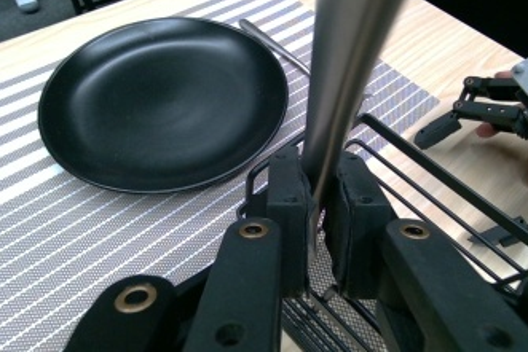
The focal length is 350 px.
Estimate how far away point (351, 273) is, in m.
0.083
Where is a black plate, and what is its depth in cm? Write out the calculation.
Location: (165, 101)
Endpoints: (40, 105), (286, 105)
Size in the image = 286 - 40 = 246 px
True size ≈ 20.6 cm
Depth = focal length * true size / size in the image = 350 * 20.6 / 246 = 29.3 cm
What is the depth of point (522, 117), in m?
0.257
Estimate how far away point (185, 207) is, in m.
0.272
